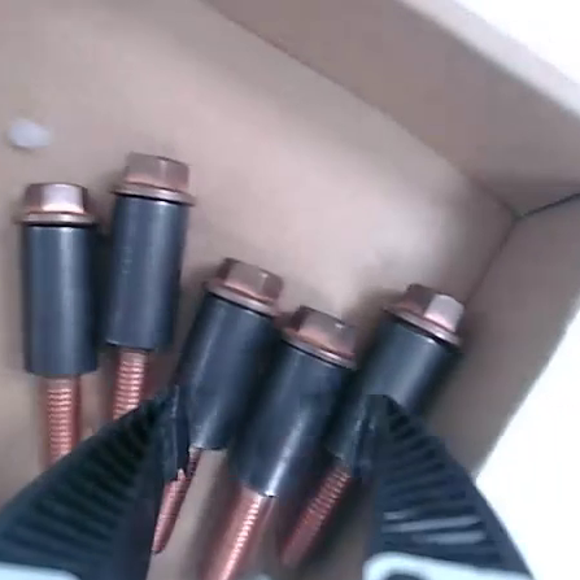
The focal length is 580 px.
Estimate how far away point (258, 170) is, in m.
0.166
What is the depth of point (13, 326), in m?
0.167
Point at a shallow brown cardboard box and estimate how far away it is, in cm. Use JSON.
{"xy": [376, 145], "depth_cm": 16.6}
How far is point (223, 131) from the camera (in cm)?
16.5
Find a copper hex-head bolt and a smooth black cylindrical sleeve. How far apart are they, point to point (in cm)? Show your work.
Copper hex-head bolt: pixel (56, 221), depth ≈ 15.1 cm
Smooth black cylindrical sleeve: pixel (56, 253), depth ≈ 15.1 cm
Gap across the image ≈ 0.8 cm
Depth gap = 15.1 - 15.1 = 0.0 cm
Distance = √(gap across the image² + depth gap²) = √(0.8² + 0.0²) = 0.8 cm
